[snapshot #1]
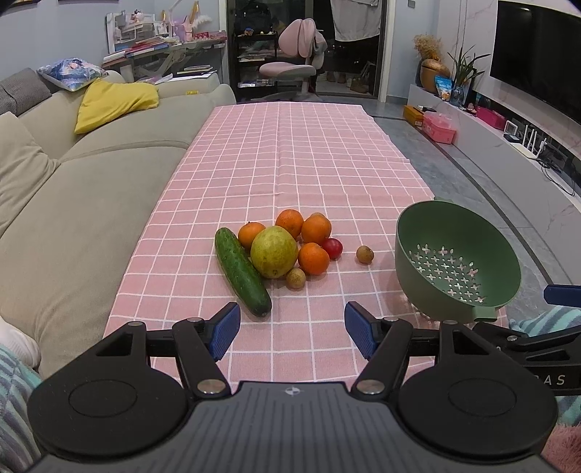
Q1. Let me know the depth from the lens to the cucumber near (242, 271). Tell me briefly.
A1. The cucumber near (242, 271) sits about 12.8 in away.

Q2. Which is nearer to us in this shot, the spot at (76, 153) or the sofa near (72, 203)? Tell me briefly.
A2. Closer: the sofa near (72, 203)

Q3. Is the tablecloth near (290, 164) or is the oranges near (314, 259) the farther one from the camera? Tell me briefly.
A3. My answer is the tablecloth.

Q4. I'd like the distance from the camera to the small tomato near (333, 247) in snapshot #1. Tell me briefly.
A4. The depth is 15.0 in.

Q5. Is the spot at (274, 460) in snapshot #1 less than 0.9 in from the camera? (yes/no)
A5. no

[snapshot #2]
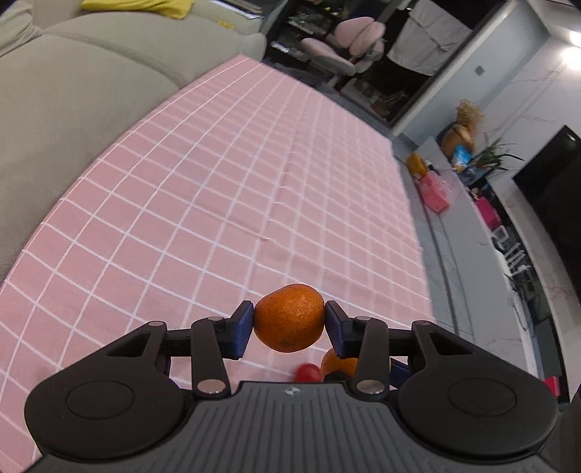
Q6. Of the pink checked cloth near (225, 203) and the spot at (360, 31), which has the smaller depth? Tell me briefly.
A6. The pink checked cloth near (225, 203) is nearer.

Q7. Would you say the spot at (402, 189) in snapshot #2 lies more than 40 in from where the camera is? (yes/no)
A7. no

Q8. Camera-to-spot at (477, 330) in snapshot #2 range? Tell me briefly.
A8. About 48.7 in.

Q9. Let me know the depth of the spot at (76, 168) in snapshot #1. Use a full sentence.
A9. The camera is 24.7 in from the spot at (76, 168) in snapshot #1.

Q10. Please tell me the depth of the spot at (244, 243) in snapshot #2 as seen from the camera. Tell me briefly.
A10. Its depth is about 12.6 in.

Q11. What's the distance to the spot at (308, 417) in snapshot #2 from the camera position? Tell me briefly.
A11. Approximately 2.0 in.

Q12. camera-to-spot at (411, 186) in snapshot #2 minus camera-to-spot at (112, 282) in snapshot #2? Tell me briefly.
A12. 67.9 in more distance.

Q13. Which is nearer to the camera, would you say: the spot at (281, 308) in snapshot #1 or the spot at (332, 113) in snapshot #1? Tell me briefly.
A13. Looks like the spot at (281, 308) in snapshot #1.

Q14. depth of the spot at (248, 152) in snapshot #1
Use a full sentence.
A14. The camera is 25.6 in from the spot at (248, 152) in snapshot #1.

